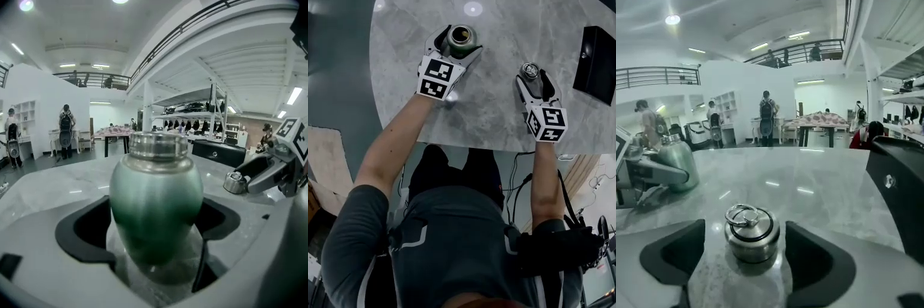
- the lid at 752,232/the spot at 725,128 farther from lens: the spot at 725,128
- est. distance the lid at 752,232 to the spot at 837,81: 692 cm
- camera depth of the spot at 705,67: 412 cm
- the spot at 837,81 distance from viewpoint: 502 cm
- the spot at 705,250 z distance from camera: 9 cm
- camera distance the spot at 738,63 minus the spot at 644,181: 350 cm
